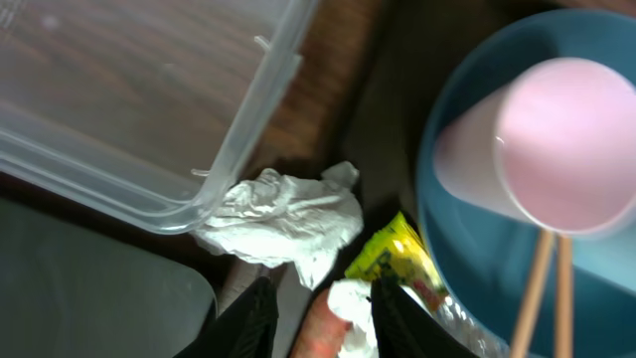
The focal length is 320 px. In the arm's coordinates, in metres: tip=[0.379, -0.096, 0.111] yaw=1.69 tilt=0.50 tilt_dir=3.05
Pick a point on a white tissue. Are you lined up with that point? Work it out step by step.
White tissue: pixel (285, 219)
Where the gripper would land: (302, 247)
Error right in the picture: about -0.009 m
Error up in the picture: about 0.014 m
Picture right, in the arm's axes = (cos(yaw), sin(yaw)) = (cos(1.69), sin(1.69)) = (-0.119, 0.993)
Picture up, in the arm's axes = (-sin(yaw), cos(yaw)) = (-0.993, -0.119)
Move = error right * picture right + error up * picture up = -0.009 * (-0.119, 0.993) + 0.014 * (-0.993, -0.119) = (-0.013, -0.011) m
New position = tip + move = (0.379, -0.096) + (-0.013, -0.011) = (0.366, -0.107) m
Distance to move = sqrt((-0.013)^2 + (-0.011)^2) = 0.017 m
Lined up (within 0.02 m)? 0.017 < 0.02, so yes
